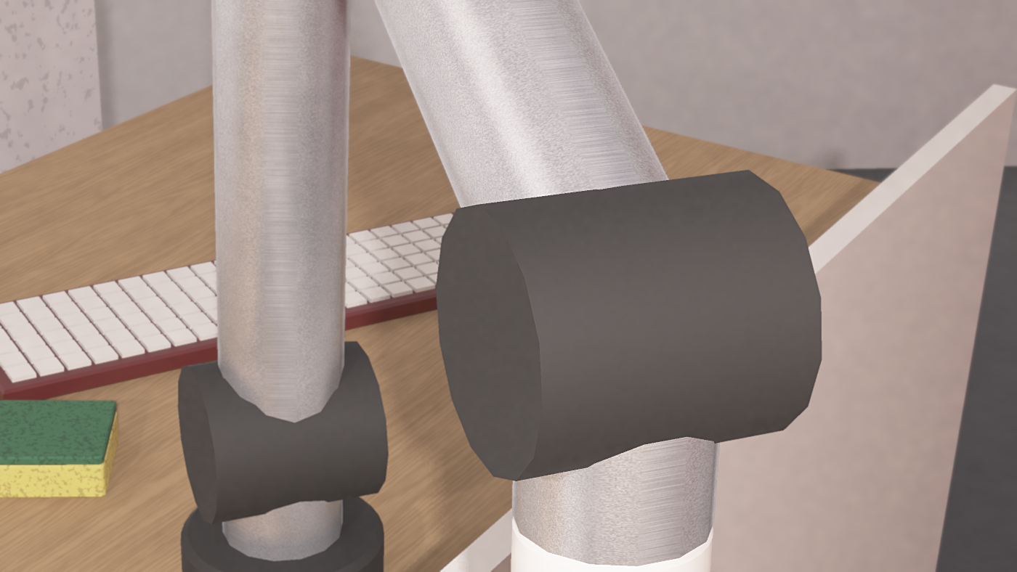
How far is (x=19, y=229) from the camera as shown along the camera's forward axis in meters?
1.46

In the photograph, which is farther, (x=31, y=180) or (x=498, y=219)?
(x=31, y=180)

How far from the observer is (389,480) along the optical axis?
1146 millimetres

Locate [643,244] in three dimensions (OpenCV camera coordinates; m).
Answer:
(0.040, -0.013, 0.547)

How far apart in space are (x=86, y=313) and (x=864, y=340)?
56.2 centimetres

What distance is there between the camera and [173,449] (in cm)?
116.9

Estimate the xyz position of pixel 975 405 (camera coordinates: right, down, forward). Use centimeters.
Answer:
(82.2, 21.0, 321.2)

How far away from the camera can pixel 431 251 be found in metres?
1.42

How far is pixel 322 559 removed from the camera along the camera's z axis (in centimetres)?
100.4

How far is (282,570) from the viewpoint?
0.99 metres

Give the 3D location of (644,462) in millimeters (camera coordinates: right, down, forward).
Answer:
(42, 54, 564)

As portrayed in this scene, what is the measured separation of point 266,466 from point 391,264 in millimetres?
448

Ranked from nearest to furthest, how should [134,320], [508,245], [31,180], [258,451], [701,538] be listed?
[508,245]
[701,538]
[258,451]
[134,320]
[31,180]

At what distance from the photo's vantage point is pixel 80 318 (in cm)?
129.2

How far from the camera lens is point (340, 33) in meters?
0.88

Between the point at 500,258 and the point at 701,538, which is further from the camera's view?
the point at 701,538

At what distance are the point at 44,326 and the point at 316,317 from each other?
40.7cm

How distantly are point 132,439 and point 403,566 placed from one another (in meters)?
0.23

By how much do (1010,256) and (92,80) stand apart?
2.29 metres

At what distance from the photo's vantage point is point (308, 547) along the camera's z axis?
100.4 centimetres

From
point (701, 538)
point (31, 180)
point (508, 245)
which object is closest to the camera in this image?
point (508, 245)

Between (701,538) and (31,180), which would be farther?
(31,180)

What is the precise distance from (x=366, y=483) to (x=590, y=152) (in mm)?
452
